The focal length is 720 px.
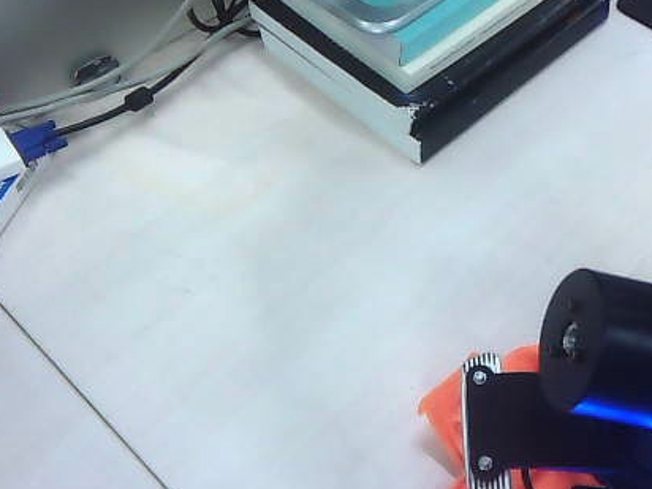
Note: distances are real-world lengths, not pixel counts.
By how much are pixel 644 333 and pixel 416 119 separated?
357 millimetres

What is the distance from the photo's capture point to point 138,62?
2.279 feet

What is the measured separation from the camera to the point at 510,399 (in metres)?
0.368

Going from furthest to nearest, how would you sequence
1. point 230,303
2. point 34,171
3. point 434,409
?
1. point 34,171
2. point 230,303
3. point 434,409

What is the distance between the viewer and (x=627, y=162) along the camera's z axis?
0.625m

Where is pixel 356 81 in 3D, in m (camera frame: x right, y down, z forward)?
(0.027, -0.141, 0.623)

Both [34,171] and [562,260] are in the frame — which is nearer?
[562,260]

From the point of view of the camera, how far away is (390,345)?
53.2 cm

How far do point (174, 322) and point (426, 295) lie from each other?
0.191m

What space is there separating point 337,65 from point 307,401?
294 mm

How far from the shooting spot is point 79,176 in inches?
24.92

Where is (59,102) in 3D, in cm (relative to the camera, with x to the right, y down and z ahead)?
(-22.3, -12.0, 63.5)

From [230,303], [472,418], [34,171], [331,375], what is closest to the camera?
[472,418]

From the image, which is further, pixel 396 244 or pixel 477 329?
pixel 396 244

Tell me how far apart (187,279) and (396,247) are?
166 millimetres

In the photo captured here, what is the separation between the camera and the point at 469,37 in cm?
62.7

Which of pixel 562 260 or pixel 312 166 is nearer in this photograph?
pixel 562 260

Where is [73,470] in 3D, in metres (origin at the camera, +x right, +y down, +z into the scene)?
(-0.164, 0.148, 0.491)

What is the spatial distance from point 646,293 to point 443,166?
352mm

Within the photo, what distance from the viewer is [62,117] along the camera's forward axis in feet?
2.151

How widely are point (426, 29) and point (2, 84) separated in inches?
13.91

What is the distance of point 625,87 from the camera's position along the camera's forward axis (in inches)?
26.71

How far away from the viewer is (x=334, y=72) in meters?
0.641
